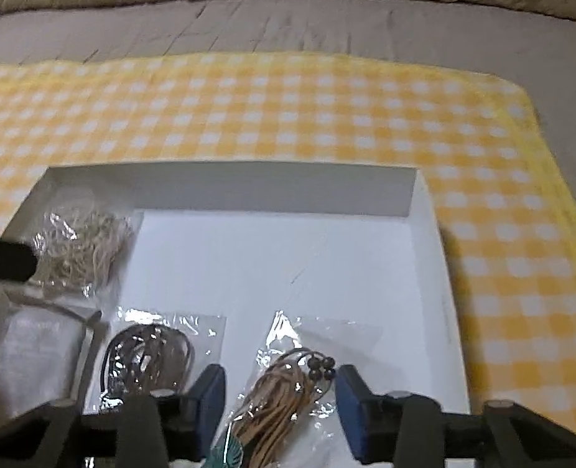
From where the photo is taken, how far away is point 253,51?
61.1cm

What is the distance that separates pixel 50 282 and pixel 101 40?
551mm

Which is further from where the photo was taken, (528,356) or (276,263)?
(276,263)

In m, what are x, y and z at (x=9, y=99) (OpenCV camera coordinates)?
(-0.403, -0.201, 0.562)

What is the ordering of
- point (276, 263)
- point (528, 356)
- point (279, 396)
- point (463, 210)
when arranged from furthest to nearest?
1. point (463, 210)
2. point (276, 263)
3. point (528, 356)
4. point (279, 396)

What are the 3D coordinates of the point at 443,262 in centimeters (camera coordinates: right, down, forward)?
(9.7, 1.7, 27.6)

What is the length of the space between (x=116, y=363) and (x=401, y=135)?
35.0cm

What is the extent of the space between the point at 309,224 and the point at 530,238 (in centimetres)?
19.3

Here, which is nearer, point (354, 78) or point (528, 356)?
point (528, 356)

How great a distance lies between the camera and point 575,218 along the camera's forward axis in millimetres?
375

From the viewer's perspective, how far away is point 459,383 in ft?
0.730

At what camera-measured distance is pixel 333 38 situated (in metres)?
0.639

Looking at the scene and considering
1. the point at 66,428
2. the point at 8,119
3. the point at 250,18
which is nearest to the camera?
the point at 66,428

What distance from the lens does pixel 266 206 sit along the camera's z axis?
0.380m

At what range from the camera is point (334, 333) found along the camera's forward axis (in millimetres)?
302

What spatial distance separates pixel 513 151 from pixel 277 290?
12.08 inches

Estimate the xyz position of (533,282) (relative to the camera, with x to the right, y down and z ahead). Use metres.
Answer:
(0.194, 0.036, 0.327)

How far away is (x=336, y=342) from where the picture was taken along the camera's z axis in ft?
0.974

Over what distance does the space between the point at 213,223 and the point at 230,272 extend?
0.183ft

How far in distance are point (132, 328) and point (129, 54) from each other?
0.502m

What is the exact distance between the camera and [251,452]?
0.231 meters

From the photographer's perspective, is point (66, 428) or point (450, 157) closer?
point (66, 428)

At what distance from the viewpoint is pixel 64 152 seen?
0.473m
